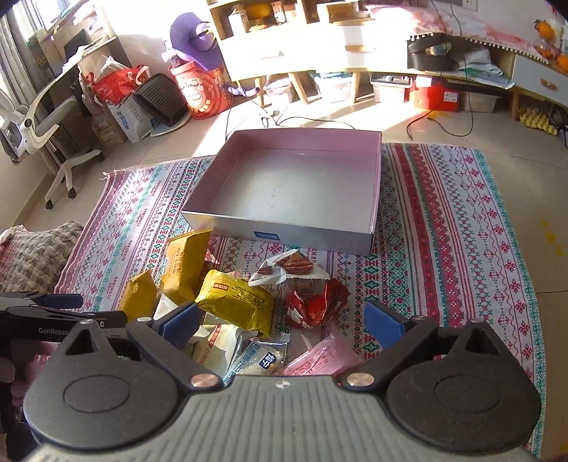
The surface at (310, 19) lies at roughly seventy-eight centimetres from the camera.
A string stretched from the surface at (415, 57) to the surface at (300, 183) would measure ninety-one centimetres.
The Euclidean distance from the surface at (310, 19) to the surface at (256, 312) measures one hundred eleven centimetres.
The range from the camera to the surface at (76, 166) is one hundred fifty-four centimetres.
Relative to the surface at (401, 146), the surface at (415, 57) is further back by thirty-eight centimetres.
